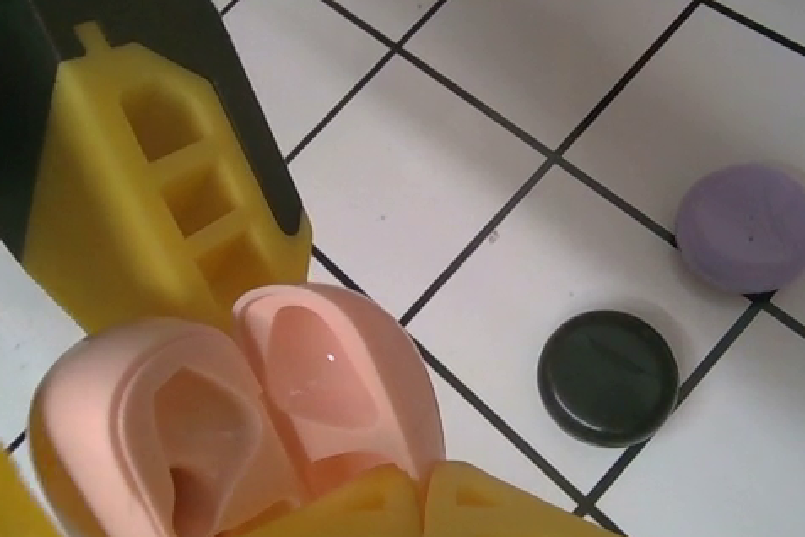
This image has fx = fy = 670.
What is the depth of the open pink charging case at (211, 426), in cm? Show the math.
Physical size ≈ 4.6 cm
Edge pixels: (48, 496), (411, 341)
Size in the image = √((411 − 48)² + (496 − 341)²) = 395 px
Distance = focal length × physical size / size in the image = 670 × 4.6 / 395 = 7.8 cm
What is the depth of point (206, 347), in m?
0.080
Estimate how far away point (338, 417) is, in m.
0.086
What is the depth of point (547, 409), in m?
0.243
